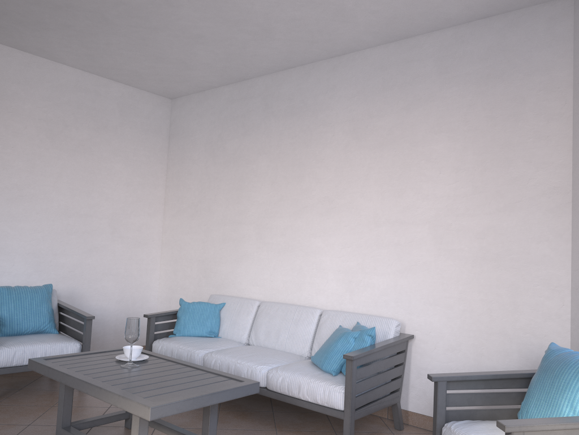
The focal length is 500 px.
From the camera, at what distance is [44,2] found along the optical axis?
3621mm

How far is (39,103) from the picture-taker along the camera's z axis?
468 centimetres

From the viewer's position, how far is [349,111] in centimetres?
420

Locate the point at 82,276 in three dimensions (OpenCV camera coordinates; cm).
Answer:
(-206, 58, 499)

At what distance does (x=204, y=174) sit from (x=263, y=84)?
3.77ft

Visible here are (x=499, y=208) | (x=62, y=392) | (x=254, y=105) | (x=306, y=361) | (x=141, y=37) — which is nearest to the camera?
(x=62, y=392)

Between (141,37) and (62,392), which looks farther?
(141,37)

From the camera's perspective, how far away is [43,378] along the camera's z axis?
4.36 metres

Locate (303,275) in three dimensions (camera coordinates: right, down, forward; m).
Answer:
(0.12, 0.50, 4.36)

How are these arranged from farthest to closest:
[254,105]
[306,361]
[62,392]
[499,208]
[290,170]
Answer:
[254,105] → [290,170] → [306,361] → [499,208] → [62,392]

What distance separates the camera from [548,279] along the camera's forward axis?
3.12m

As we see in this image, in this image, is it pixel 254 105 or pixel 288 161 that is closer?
pixel 288 161

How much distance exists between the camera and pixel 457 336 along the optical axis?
3.45 meters

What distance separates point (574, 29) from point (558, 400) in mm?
2286

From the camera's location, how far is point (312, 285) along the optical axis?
4.28 meters

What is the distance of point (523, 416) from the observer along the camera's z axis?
92.5 inches

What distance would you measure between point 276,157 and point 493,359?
8.24 feet

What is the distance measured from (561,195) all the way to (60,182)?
4.26 meters

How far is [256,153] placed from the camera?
4.85 metres

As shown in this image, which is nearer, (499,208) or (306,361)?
(499,208)

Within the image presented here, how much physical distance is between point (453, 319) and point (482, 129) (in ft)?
4.35

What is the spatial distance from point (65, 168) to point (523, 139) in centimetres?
403

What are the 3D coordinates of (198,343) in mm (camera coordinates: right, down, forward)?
(-750, 1040, 4146)
